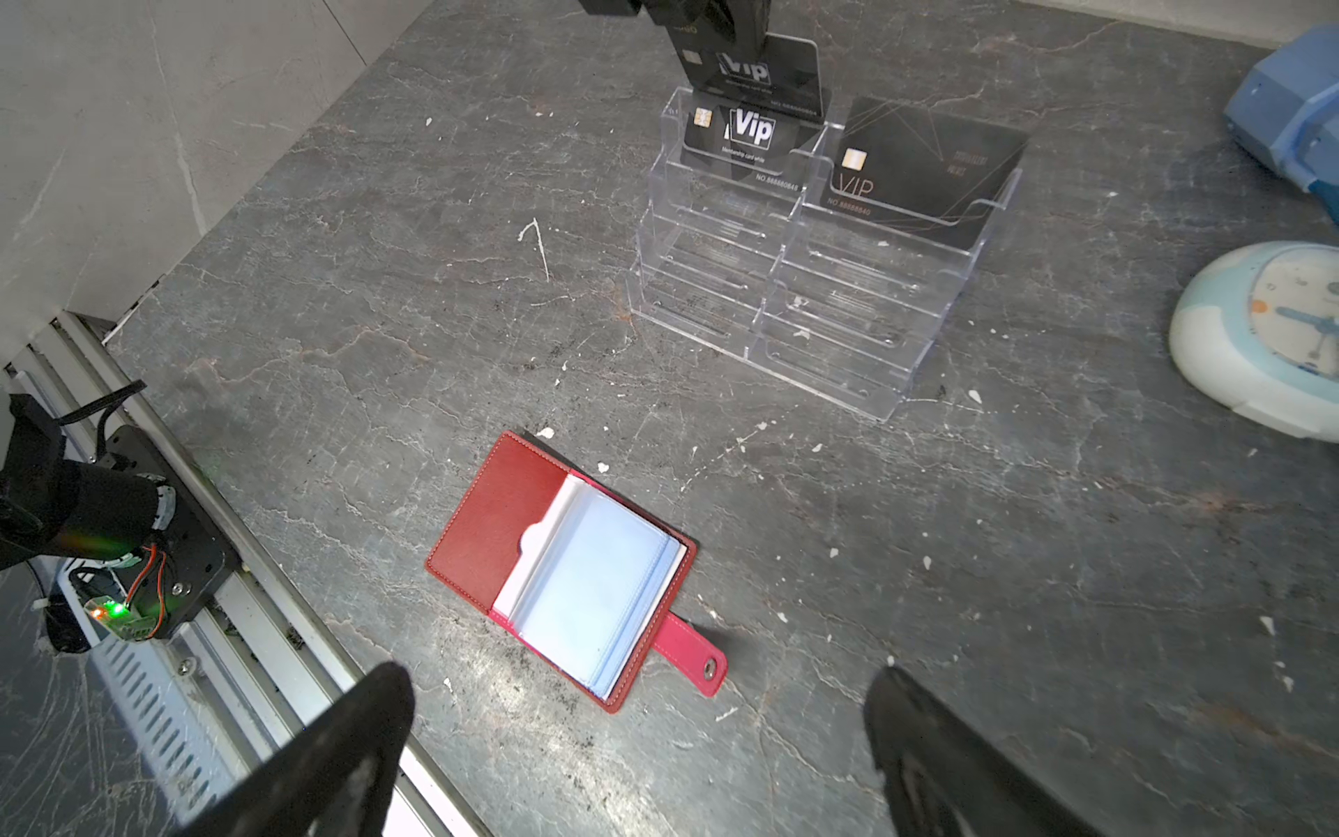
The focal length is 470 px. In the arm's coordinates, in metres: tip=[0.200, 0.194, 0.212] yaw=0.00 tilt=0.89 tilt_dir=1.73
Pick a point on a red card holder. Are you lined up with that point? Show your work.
Red card holder: at (518, 480)
Going straight down, the gripper lands at: (698, 651)
Offset right in the image ≈ -0.120 m
Offset up in the image ≈ 0.101 m
Image right, in the arm's axes = (cos(yaw), sin(yaw)) = (cos(0.00), sin(0.00)) = (1.000, 0.000)
Image up, in the arm's axes = (-sin(yaw), cos(yaw)) = (0.000, 1.000)
Move = offset right × image right + offset up × image up = -0.120 × (1.000, 0.000) + 0.101 × (0.000, 1.000) = (-0.120, 0.101) m
Target = tip + move = (0.200, 0.194) + (-0.120, 0.101) = (0.080, 0.295) m
Distance to move = √((-0.120)² + 0.101²) = 0.157 m
Lined up (within 0.02 m)? 0.157 ≥ 0.02, so no
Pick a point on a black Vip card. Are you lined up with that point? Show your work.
Black Vip card: at (923, 161)
Going straight down, the gripper lands at: (698, 651)
Offset right in the image ≈ 0.137 m
Offset up in the image ≈ 0.225 m
Image right, in the arm's axes = (cos(yaw), sin(yaw)) = (cos(0.00), sin(0.00)) = (1.000, 0.000)
Image up, in the arm's axes = (-sin(yaw), cos(yaw)) = (0.000, 1.000)
Move = offset right × image right + offset up × image up = 0.137 × (1.000, 0.000) + 0.225 × (0.000, 1.000) = (0.137, 0.225) m
Target = tip + move = (0.200, 0.194) + (0.137, 0.225) = (0.337, 0.419) m
Distance to move = √(0.137² + 0.225²) = 0.263 m
Lined up (within 0.02 m)? 0.263 ≥ 0.02, so no
